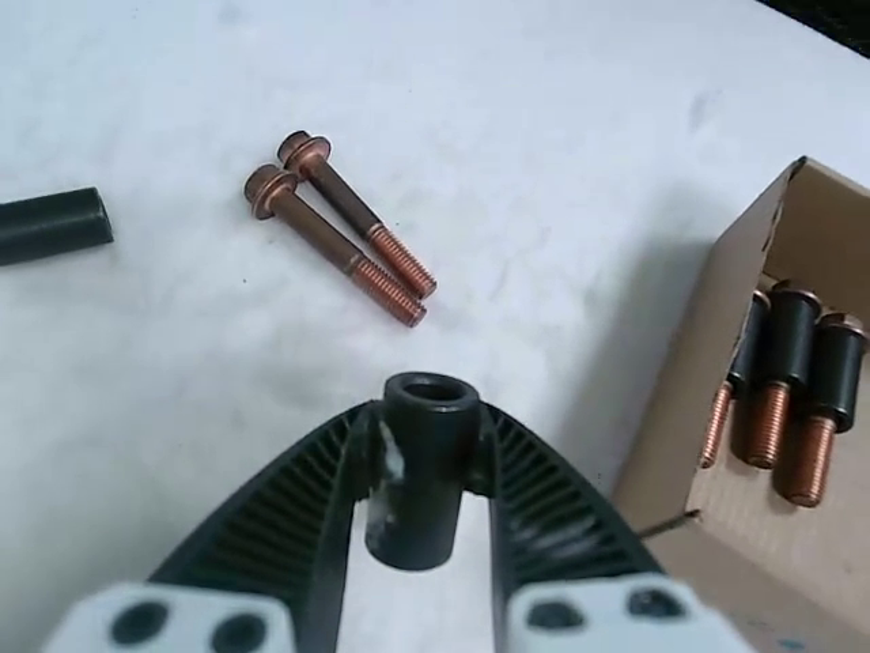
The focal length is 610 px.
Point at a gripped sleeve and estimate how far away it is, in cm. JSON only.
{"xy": [423, 505], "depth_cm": 12.2}
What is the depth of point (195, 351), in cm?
19.4
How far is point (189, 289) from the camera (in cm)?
20.5
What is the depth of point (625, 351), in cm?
23.1
